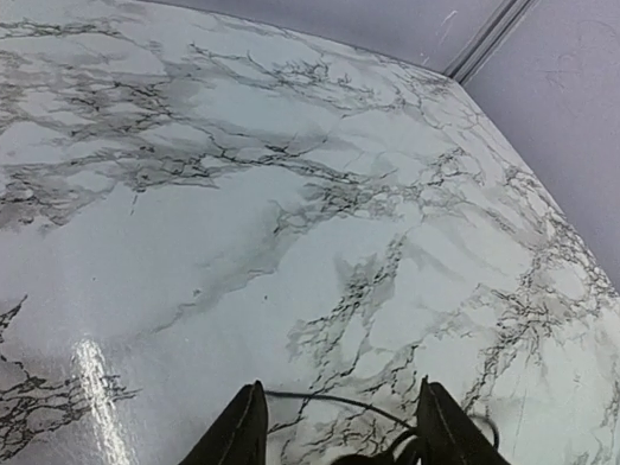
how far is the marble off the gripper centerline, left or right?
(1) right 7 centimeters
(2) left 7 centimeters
2
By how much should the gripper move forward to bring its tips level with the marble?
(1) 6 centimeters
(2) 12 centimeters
2
